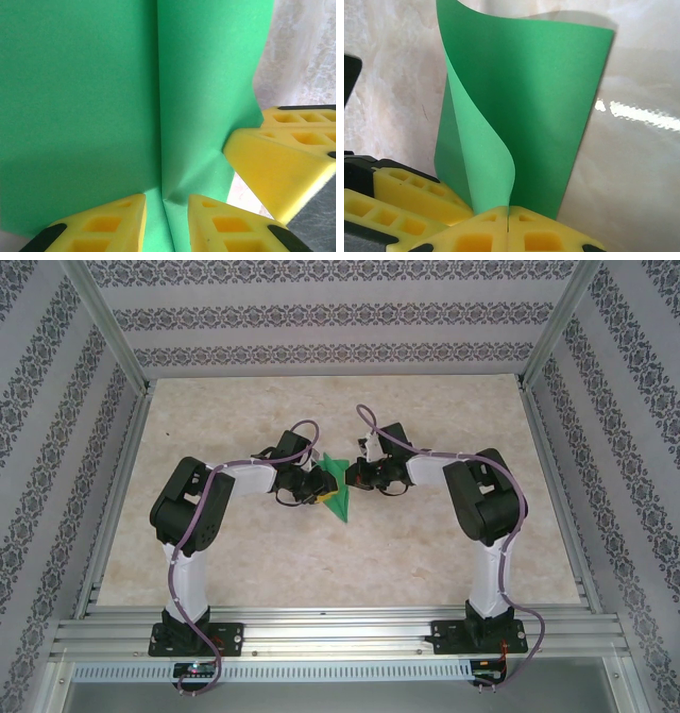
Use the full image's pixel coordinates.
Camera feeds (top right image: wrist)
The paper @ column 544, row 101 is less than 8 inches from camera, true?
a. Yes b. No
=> a. Yes
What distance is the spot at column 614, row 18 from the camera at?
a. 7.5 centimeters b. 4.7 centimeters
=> a. 7.5 centimeters
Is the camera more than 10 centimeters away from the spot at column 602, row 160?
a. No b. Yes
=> a. No
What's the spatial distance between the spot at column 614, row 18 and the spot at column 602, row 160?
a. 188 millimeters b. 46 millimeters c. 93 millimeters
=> b. 46 millimeters
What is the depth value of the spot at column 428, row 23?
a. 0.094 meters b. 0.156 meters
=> b. 0.156 meters
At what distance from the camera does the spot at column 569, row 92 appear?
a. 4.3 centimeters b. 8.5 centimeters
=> b. 8.5 centimeters
